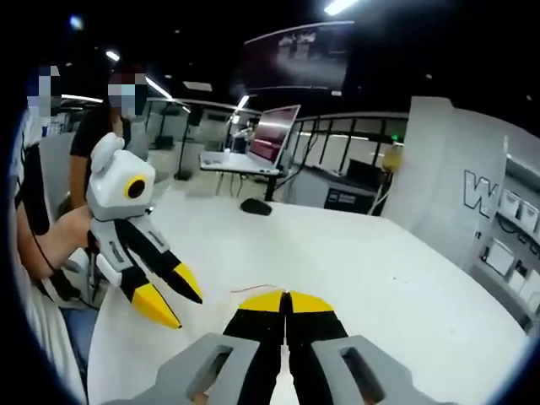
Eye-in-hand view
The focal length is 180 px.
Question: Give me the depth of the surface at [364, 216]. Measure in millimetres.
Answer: 907 mm from the camera.

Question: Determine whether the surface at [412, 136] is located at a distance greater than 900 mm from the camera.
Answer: Yes.

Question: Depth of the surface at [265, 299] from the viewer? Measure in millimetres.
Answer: Close to 95 mm.

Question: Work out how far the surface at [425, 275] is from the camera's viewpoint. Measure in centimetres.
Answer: Depth: 41.3 cm.

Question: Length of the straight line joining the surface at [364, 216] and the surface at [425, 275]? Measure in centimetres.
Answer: About 52.7 cm, straight-line.

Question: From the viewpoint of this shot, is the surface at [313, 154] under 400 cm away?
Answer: No.

